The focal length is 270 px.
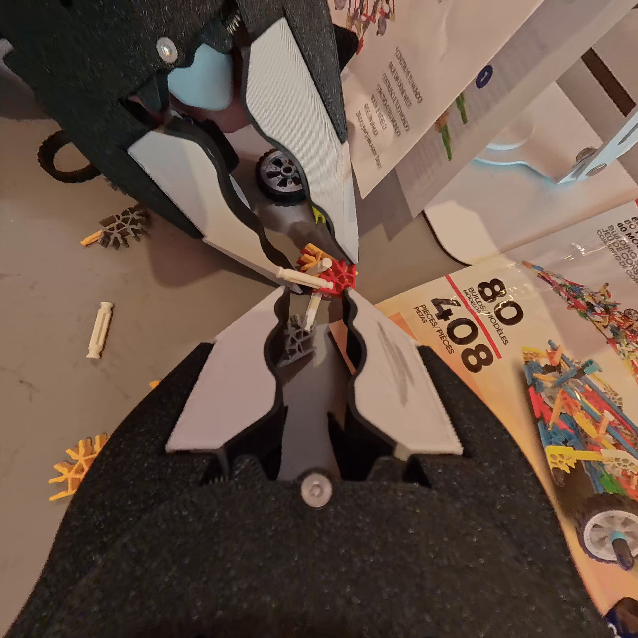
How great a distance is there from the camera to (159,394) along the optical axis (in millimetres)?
75

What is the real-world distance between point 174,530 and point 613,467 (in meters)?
0.211

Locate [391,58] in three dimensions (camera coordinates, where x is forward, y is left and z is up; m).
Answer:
(0.096, -0.026, 0.094)

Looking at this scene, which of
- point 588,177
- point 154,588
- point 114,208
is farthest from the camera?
point 588,177

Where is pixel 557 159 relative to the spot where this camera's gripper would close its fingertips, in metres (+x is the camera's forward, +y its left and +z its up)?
(0.056, -0.185, 0.110)

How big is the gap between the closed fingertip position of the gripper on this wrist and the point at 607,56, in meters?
0.374

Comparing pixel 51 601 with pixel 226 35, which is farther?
pixel 226 35

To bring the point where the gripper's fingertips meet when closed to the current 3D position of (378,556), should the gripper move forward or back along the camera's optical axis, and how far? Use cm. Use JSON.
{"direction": "back", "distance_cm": 10.9}

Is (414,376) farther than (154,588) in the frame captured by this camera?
Yes

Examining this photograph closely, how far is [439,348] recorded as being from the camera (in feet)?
0.510

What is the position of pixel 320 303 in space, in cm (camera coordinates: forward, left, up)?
(17.1, -0.1, 1.0)

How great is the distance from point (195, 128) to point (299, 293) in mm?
95

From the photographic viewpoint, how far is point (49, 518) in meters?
0.132

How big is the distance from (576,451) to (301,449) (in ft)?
0.485

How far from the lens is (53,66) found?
8.1 centimetres

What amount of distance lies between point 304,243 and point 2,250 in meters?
0.193

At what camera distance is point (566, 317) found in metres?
0.170

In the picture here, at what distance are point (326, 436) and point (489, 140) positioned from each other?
0.153 meters

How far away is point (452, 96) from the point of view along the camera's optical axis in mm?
79

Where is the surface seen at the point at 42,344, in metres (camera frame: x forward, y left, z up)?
(0.156, 0.161, -0.015)

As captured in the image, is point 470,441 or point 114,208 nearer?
point 470,441

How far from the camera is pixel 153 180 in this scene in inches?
4.31

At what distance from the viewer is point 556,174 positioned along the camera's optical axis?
203mm

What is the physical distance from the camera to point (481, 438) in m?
0.065

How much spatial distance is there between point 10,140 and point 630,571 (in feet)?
1.490

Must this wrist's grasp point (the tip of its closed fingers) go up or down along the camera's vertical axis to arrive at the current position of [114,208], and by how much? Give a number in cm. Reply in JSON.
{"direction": "up", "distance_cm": 6.1}

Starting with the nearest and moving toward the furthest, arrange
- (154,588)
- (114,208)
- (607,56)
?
(154,588) → (114,208) → (607,56)
